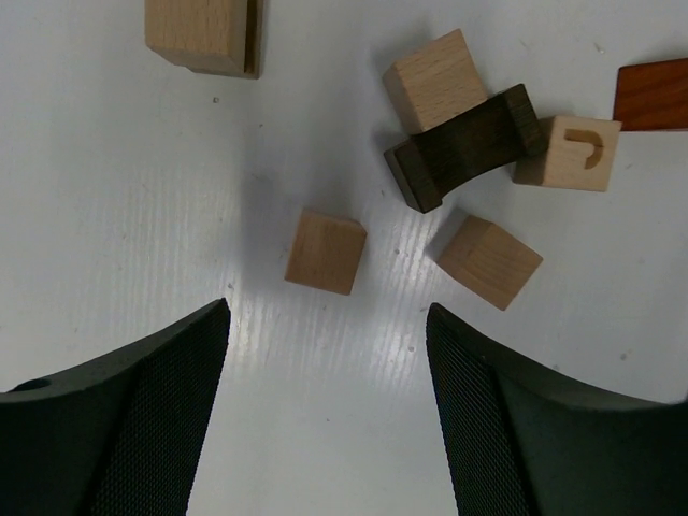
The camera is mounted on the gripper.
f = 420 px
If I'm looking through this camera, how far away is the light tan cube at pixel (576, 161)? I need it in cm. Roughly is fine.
approx. 18 centimetres
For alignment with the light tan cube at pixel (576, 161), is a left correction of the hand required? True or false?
false
